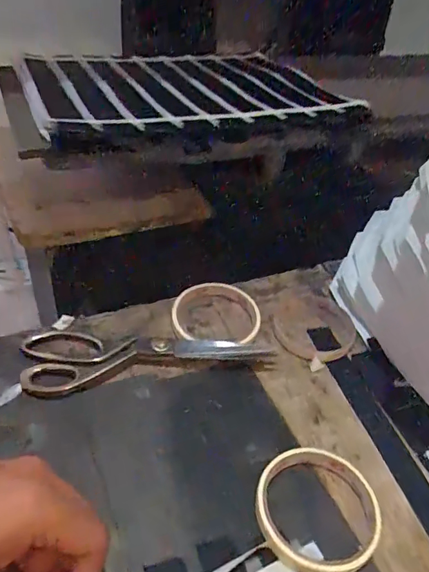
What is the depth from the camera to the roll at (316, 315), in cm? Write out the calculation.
Edges: (285, 300), (342, 357)
Actual size parallel to the image plane ≈ 8.4 cm
Size in pixels = √((342 − 285)² + (357 − 300)²) = 81 px
Focal length ≈ 460 px
Distance = focal length × actual size ÷ size in pixels = 460 × 8.4 ÷ 81 = 47.7 cm
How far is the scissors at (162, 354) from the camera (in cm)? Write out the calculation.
Edges: (23, 354), (274, 354)
Actual size parallel to the image plane ≈ 23.4 cm
Size in pixels = 274 − 23 = 251 px
Distance = focal length × actual size ÷ size in pixels = 460 × 23.4 ÷ 251 = 42.9 cm
